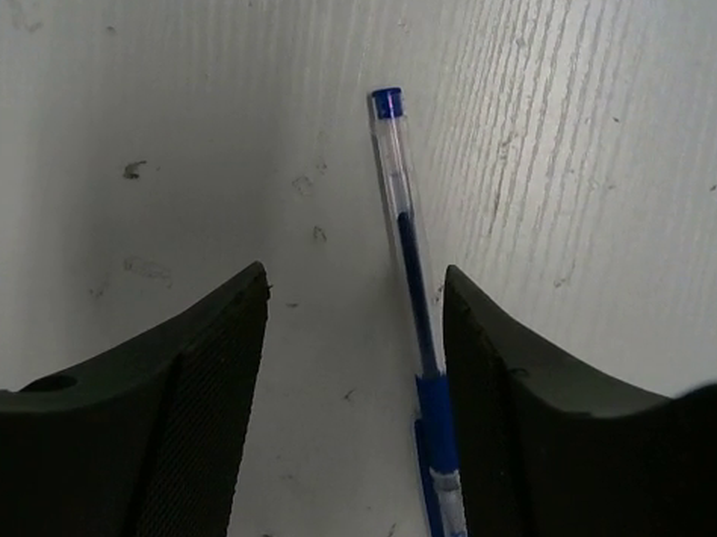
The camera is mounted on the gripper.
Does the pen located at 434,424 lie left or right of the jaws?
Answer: right
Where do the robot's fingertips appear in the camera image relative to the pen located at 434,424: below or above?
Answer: above
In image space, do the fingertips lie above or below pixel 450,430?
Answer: above
